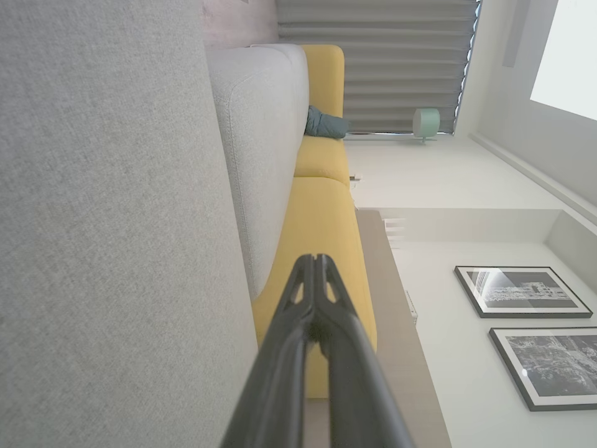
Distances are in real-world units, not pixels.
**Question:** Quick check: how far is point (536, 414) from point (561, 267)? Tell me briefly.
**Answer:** roughly 3.9 feet

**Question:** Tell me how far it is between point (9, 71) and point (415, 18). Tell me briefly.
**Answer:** Just about 12.8 feet.

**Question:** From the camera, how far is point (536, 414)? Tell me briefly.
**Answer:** About 3.6 feet.

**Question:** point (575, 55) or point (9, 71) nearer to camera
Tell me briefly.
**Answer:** Looks like point (9, 71).

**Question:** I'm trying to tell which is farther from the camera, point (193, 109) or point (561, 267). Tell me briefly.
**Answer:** That would be point (561, 267).

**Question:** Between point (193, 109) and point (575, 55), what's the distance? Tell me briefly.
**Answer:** Somewhere around 10.1 feet.

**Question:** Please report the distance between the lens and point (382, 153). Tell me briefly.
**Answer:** About 10.1 feet.

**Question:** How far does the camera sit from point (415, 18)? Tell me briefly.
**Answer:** 10.3 feet.

